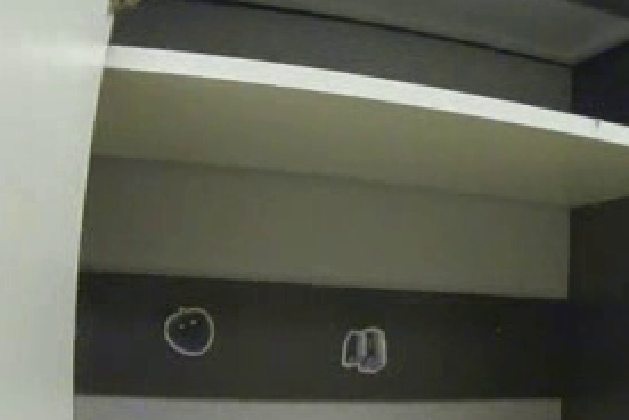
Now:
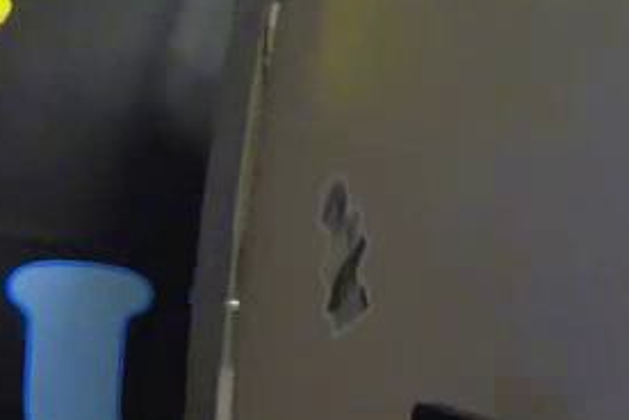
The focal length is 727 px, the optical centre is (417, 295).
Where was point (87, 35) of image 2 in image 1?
out of view
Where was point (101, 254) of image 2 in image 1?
out of view
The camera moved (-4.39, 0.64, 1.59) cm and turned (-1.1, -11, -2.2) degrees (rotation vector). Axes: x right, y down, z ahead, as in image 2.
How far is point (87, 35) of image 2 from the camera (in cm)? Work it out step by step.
Match in image 1: out of view, so can't triangulate
Depth ≈ 75.8 cm
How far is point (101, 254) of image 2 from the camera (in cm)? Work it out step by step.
Match in image 1: out of view, so can't triangulate
Depth ≈ 77.9 cm
